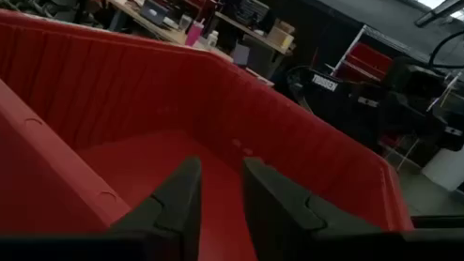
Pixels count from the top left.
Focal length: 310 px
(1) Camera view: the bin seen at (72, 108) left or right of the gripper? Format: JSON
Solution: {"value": "left"}
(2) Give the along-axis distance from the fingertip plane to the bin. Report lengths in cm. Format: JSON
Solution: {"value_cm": 30}
